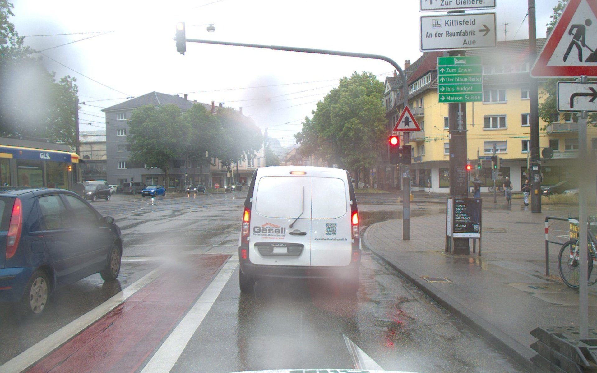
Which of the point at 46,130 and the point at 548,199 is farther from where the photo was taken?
the point at 46,130

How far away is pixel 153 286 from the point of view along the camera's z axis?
759 cm

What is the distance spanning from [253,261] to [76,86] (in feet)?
259

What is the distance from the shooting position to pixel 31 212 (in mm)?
5725

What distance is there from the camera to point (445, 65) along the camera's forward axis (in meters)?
11.5

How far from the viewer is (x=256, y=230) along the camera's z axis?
686cm

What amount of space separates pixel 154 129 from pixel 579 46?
7619 cm

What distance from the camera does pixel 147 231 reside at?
16.9 meters

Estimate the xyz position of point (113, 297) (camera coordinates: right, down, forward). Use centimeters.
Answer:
(-300, 172, 794)

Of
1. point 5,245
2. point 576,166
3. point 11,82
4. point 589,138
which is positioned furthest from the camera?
point 576,166

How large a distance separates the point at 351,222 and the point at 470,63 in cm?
630

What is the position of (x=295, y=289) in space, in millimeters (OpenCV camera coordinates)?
(-102, 1361, 6732)

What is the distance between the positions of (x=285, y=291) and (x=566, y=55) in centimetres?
433

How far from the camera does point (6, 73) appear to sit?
4124cm

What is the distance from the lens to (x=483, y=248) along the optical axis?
11586mm

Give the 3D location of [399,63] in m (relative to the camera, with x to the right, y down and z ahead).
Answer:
(2.27, -2.70, 11.88)

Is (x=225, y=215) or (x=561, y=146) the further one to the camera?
(x=561, y=146)

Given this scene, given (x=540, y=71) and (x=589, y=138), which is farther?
(x=589, y=138)

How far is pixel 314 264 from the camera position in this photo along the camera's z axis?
22.2 feet

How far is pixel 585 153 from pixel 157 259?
175 ft

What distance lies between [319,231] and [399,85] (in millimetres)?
6217

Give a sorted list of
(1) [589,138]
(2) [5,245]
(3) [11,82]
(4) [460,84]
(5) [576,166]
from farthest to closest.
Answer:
(5) [576,166] > (1) [589,138] > (3) [11,82] > (4) [460,84] > (2) [5,245]

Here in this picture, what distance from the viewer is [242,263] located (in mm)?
6773
